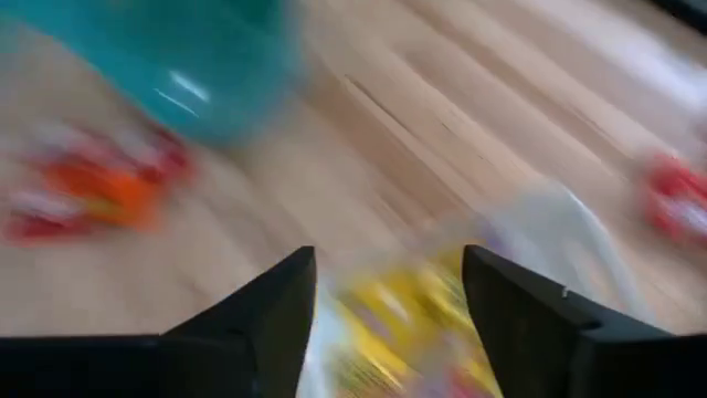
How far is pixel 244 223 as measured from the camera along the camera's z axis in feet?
1.030

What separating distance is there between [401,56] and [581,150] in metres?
0.177

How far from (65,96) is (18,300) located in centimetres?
20.7

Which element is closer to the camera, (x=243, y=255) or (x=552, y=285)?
(x=552, y=285)

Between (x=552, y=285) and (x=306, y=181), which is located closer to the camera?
(x=552, y=285)

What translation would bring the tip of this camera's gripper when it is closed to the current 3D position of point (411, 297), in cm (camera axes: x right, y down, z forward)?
(2.8, 5.6, 16.1)

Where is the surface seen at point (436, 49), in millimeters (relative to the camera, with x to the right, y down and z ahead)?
(72, -140, 334)

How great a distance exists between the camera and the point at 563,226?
0.280 meters

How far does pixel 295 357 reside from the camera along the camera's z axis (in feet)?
0.271

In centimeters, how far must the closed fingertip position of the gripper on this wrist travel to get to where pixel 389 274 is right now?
17.9

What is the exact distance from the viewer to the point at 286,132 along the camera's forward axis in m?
0.331

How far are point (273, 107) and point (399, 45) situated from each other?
5.24 inches

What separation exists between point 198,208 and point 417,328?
0.216 meters

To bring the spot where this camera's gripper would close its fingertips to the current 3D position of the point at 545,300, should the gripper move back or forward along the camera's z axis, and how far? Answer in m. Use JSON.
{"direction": "back", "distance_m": 0.040}

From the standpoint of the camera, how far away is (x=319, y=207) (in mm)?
309

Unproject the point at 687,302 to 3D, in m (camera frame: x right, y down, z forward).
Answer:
(0.236, 0.074, 0.256)

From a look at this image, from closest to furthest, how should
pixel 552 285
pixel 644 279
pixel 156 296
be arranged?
pixel 552 285 → pixel 644 279 → pixel 156 296

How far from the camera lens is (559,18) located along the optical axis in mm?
326

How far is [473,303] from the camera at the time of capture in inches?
3.82

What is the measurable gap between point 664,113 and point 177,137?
42.9 centimetres

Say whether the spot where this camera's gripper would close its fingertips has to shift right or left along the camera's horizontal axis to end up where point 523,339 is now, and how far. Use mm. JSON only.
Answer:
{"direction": "right", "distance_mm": 23}

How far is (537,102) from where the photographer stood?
0.308 metres

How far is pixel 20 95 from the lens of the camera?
38.3cm

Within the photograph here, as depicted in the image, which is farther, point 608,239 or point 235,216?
point 235,216

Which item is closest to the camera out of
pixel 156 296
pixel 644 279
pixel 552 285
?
pixel 552 285

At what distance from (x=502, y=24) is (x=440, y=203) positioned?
0.182 meters

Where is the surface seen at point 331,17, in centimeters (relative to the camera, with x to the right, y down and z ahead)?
(-2.9, -18.3, 35.8)
